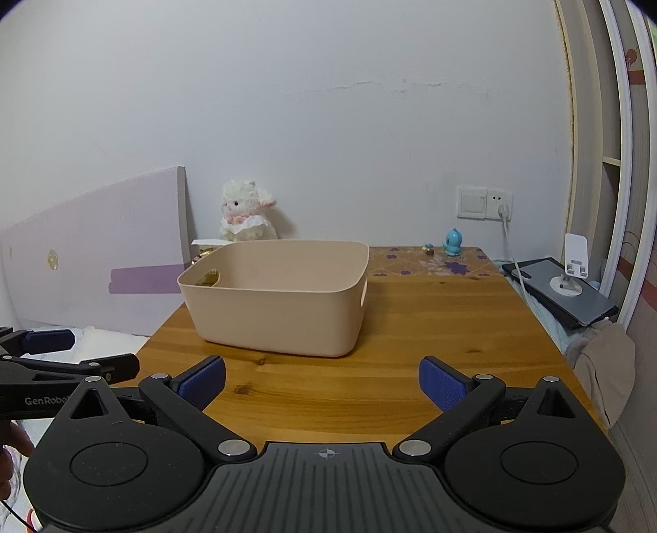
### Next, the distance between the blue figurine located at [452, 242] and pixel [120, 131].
about 1.127 meters

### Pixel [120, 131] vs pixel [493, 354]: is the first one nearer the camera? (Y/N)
N

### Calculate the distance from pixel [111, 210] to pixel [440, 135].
about 1.071 meters

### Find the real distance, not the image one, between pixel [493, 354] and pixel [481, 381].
about 0.399 meters

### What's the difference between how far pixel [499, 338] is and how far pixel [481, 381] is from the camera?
about 0.364 meters

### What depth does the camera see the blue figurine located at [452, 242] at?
about 0.760 meters

